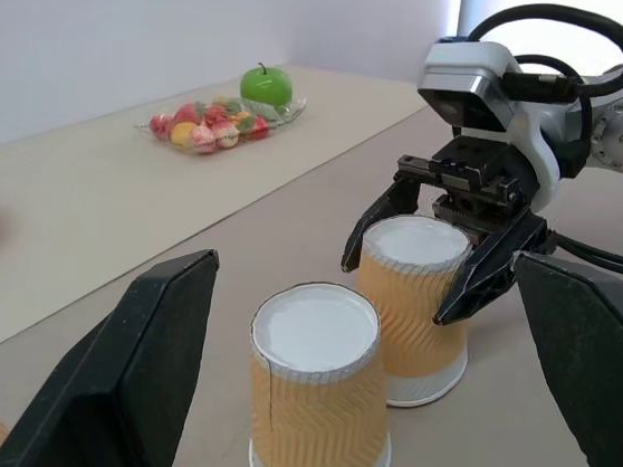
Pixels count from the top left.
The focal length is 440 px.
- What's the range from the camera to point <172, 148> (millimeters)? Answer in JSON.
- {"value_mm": 578}
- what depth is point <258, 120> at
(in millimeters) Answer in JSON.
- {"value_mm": 592}
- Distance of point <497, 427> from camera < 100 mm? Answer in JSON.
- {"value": false}
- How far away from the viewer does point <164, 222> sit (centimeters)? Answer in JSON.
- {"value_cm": 41.6}
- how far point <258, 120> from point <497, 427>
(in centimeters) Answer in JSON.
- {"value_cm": 47.8}
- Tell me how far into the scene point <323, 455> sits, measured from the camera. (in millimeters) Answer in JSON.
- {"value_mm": 180}
